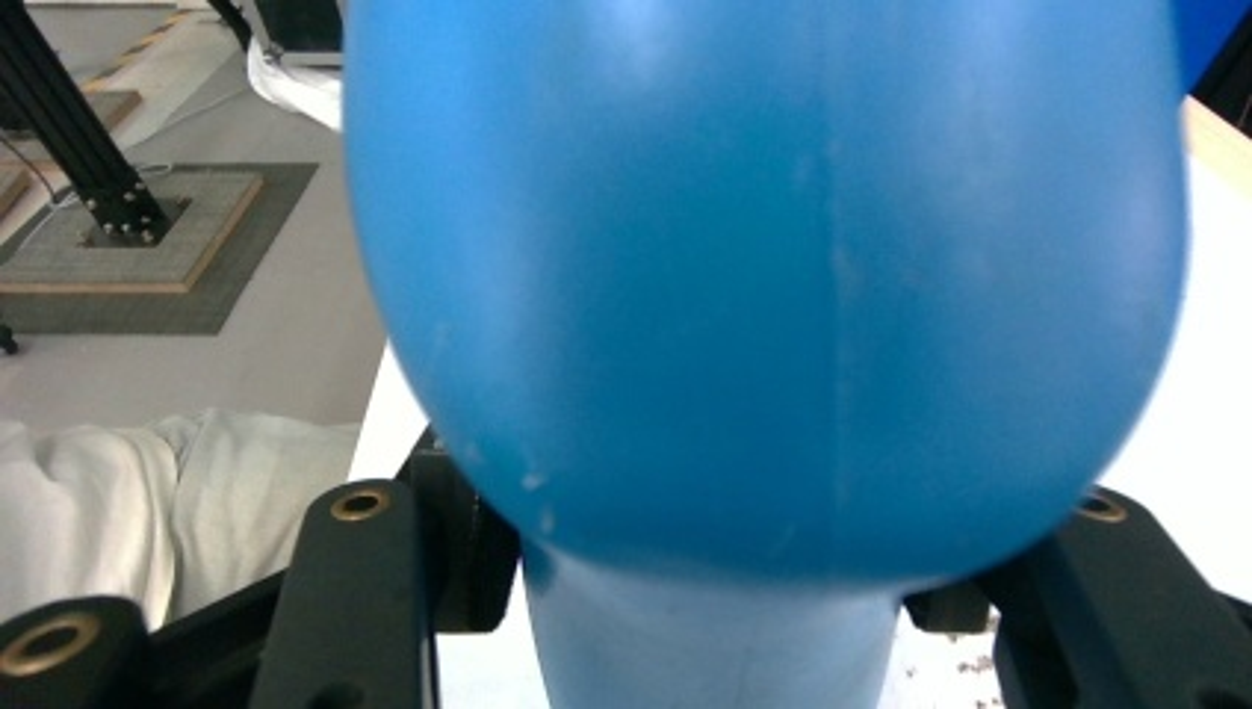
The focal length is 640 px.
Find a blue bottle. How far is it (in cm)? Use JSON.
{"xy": [769, 296], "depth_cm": 4.4}
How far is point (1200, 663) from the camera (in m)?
0.051
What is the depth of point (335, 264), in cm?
133.4
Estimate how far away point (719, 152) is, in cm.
4.2
